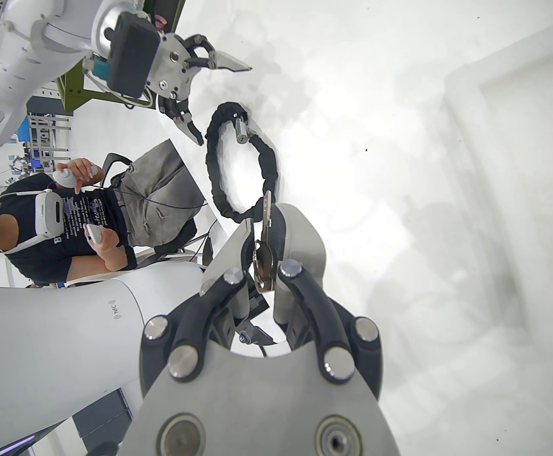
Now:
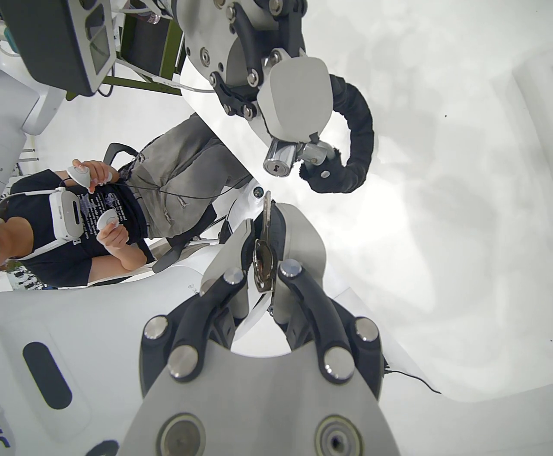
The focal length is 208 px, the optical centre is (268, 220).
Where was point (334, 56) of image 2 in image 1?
[266, 85]
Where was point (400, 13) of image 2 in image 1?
[322, 39]
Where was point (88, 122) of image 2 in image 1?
[113, 130]
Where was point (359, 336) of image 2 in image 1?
on the gripper
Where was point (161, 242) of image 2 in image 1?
[148, 251]
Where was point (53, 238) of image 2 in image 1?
[34, 234]
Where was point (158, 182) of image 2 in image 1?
[143, 193]
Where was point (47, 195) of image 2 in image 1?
[35, 195]
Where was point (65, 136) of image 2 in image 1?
[93, 140]
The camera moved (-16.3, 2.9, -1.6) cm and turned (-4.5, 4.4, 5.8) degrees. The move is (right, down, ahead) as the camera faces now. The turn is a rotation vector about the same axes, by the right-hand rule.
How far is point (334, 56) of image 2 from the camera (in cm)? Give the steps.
Same point in image 1: (266, 85)
Lens distortion: too large to triangulate
Depth by eye ≈ 32.8 cm
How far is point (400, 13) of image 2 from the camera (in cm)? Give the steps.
Same point in image 1: (322, 39)
Lens distortion: too large to triangulate
Depth by eye ≈ 26.2 cm
